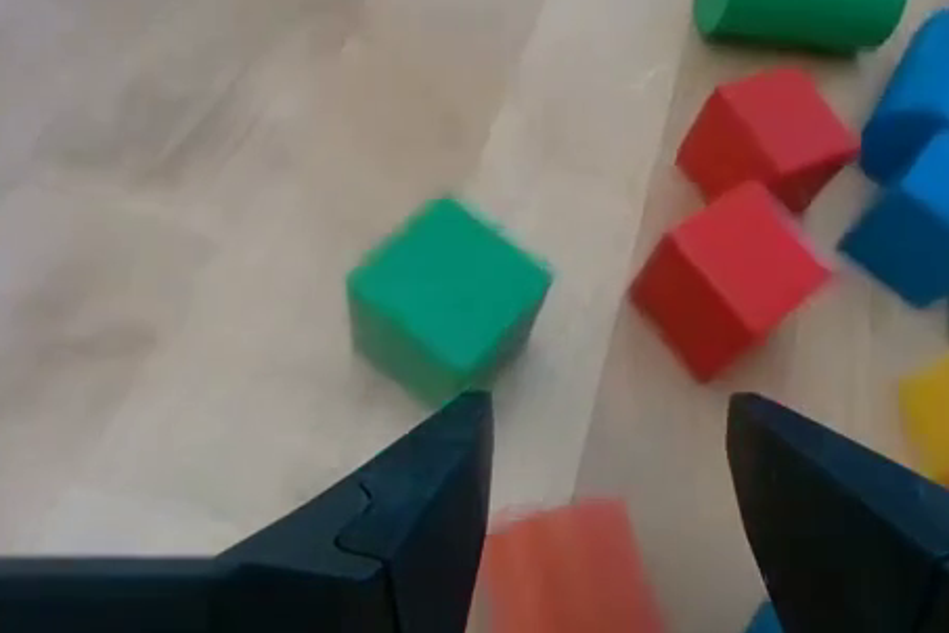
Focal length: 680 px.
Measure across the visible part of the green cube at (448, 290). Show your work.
Physical size ≈ 3.8 cm
Opposite edges: (387, 375), (493, 229)
Size in the image = √((493 − 387)² + (375 − 229)²) = 180 px
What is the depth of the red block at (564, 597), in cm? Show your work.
Physical size ≈ 2.8 cm
Opposite edges: (489, 606), (649, 588)
Size in the image = √((649 − 489)² + (606 − 588)²) = 161 px
Distance from the camera = focal length × physical size ÷ size in the image = 680 × 2.8 ÷ 161 = 11.8 cm
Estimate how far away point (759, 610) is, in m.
0.139
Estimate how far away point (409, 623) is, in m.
0.066
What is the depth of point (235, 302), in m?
0.150
